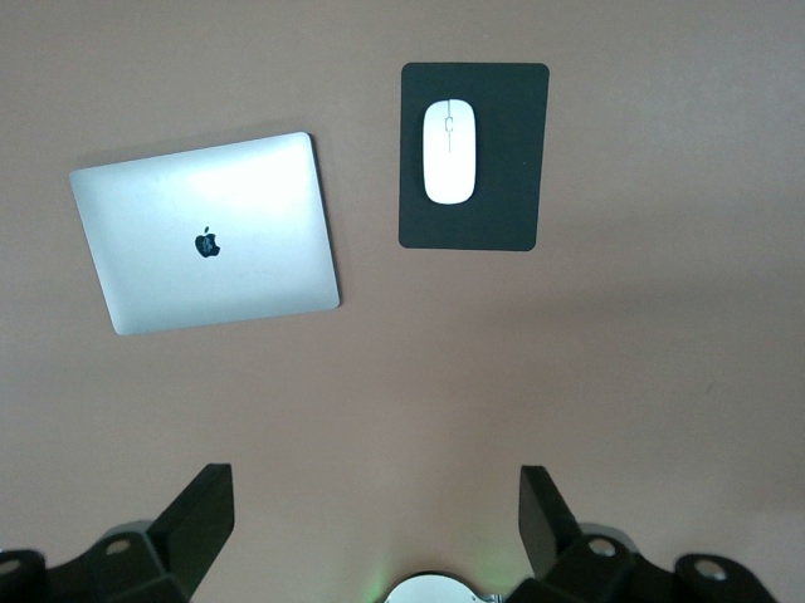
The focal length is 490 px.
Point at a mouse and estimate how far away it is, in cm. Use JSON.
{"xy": [448, 126], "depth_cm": 53.7}
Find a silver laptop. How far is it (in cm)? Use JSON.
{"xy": [205, 235], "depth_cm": 59.7}
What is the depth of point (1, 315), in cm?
64.7
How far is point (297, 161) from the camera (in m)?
0.567
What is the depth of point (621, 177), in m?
0.560
